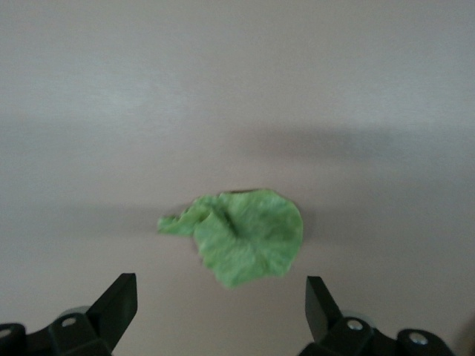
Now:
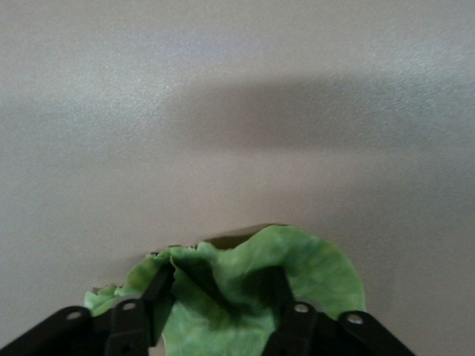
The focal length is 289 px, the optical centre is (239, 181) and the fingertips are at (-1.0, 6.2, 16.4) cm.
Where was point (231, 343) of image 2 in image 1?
[233, 246]
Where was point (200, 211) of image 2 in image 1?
[222, 179]
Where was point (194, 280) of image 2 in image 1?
[218, 216]
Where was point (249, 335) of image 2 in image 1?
[242, 242]
